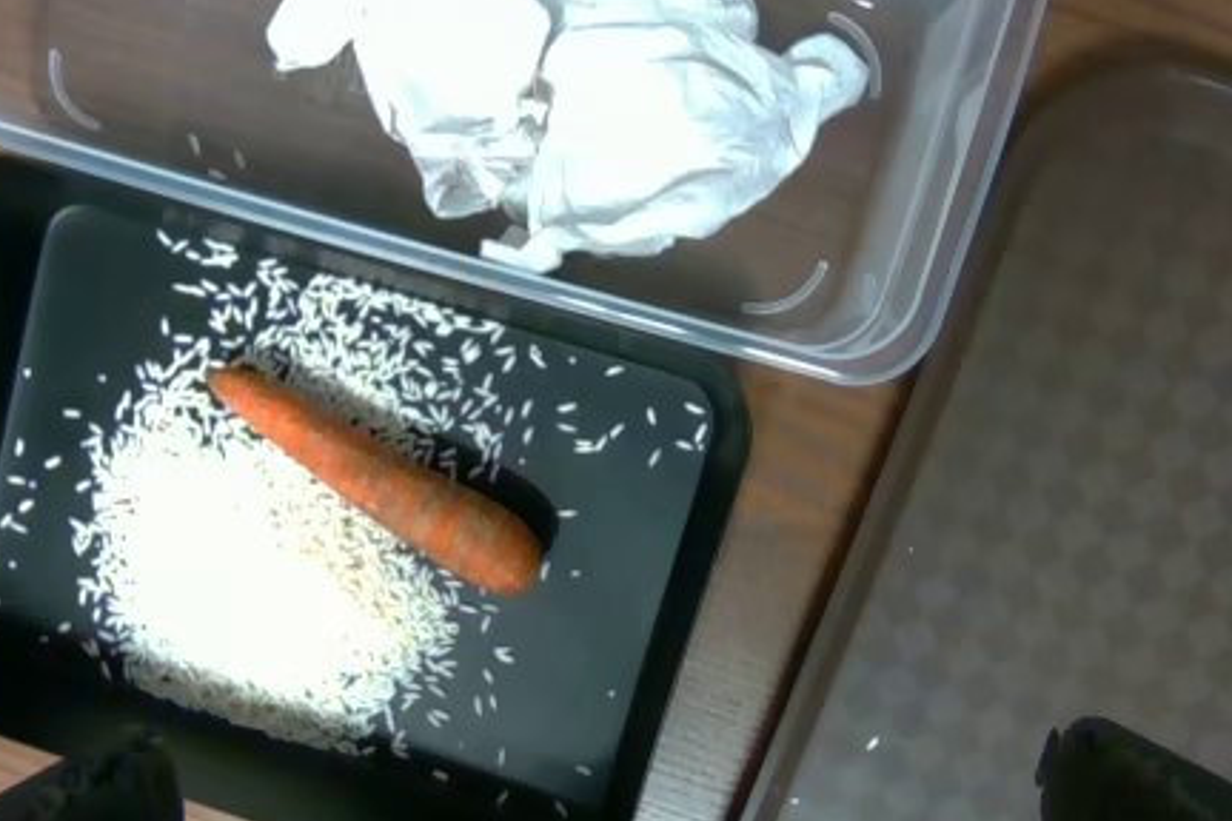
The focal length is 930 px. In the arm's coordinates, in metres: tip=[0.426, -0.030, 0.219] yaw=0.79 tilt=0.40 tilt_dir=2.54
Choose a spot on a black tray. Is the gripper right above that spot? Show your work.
Black tray: at (47, 272)
Where the gripper would land: (648, 502)
Error right in the picture ≈ -0.218 m
Error up in the picture ≈ 0.078 m
Picture right, in the arm's axes = (cos(yaw), sin(yaw)) = (cos(0.79), sin(0.79)) = (0.704, 0.710)
Picture up, in the arm's axes = (-sin(yaw), cos(yaw)) = (-0.710, 0.704)
Move = error right × picture right + error up × picture up = -0.218 × (0.704, 0.710) + 0.078 × (-0.710, 0.704) = (-0.209, -0.100) m
New position = tip + move = (0.426, -0.030) + (-0.209, -0.100) = (0.217, -0.130) m
Length of the move = √((-0.209)² + (-0.100)²) = 0.232 m
Lined up (within 0.02 m)? 0.232 ≥ 0.02, so no
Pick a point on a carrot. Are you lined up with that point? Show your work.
Carrot: at (440, 517)
Where the gripper would land: (648, 502)
Error right in the picture ≈ -0.066 m
Error up in the picture ≈ -0.004 m
Picture right, in the arm's axes = (cos(yaw), sin(yaw)) = (cos(0.79), sin(0.79)) = (0.704, 0.710)
Picture up, in the arm's axes = (-sin(yaw), cos(yaw)) = (-0.710, 0.704)
Move = error right × picture right + error up × picture up = -0.066 × (0.704, 0.710) + (-0.004) × (-0.710, 0.704) = (-0.044, -0.050) m
New position = tip + move = (0.426, -0.030) + (-0.044, -0.050) = (0.382, -0.080) m
Length of the move = √((-0.044)² + (-0.050)²) = 0.067 m
Lined up (within 0.02 m)? 0.067 ≥ 0.02, so no
